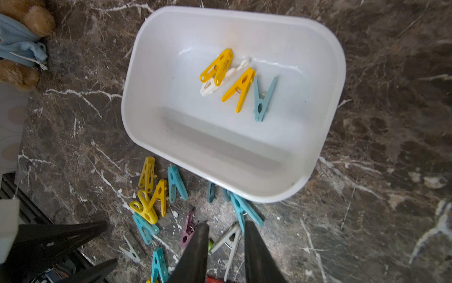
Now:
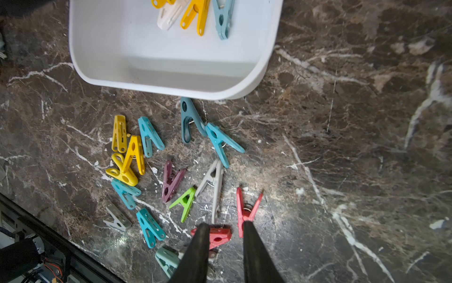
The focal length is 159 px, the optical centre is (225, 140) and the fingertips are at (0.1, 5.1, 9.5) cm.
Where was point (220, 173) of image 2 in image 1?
[238, 238]
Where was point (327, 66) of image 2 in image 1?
[349, 172]
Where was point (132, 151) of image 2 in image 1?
[158, 194]
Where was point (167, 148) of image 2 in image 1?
[190, 198]
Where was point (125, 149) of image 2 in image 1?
[151, 190]
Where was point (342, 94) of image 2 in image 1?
[359, 201]
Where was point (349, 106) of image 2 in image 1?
[364, 213]
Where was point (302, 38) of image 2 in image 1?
[330, 141]
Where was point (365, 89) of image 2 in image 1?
[380, 202]
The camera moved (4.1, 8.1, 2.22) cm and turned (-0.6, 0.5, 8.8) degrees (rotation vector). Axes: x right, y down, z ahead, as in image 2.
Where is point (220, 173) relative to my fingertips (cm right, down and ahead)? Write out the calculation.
Same point in image 1: (238, 238)
Lens distortion: small, but non-square pixels can throw off triangulation
Estimated depth ≈ 19.5 cm
Right of the camera ≈ -0.6 cm
Down from the camera ≈ 3.8 cm
Offset = (right, down, depth) − fingertips = (-0.6, 3.8, 19.5) − (0.1, 5.1, 9.5) = (-0.7, -1.3, 10.0) cm
Between the fingers? no
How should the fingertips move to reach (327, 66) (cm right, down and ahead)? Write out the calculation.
Same point in image 1: (349, 172)
Lens distortion: small, but non-square pixels can throw off triangulation
Estimated depth ≈ 16.2 cm
Right of the camera ≈ 10.4 cm
Down from the camera ≈ -7.0 cm
Offset = (right, down, depth) − fingertips = (10.4, -7.0, 16.2) − (0.1, 5.1, 9.5) = (10.3, -12.1, 6.7) cm
Between the fingers? no
